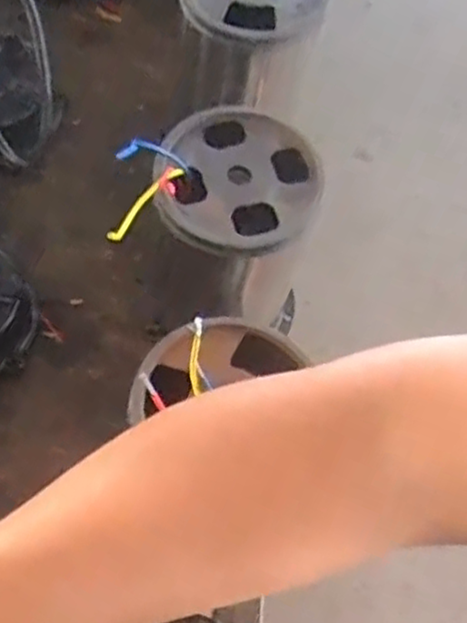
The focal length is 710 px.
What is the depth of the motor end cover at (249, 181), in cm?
49.9
